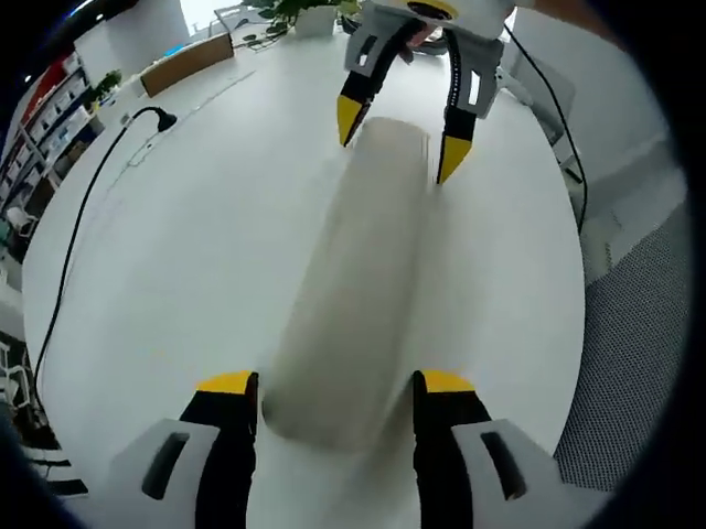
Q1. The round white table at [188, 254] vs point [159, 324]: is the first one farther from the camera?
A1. Yep.

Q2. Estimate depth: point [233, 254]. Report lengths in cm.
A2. I'd estimate 15.1 cm.

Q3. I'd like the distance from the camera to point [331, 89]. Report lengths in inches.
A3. Estimated at 10.1 in.

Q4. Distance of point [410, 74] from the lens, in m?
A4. 0.300 m from the camera.

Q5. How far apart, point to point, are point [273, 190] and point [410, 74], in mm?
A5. It comes to 360 mm.

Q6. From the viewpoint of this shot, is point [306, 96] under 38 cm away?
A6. Yep.

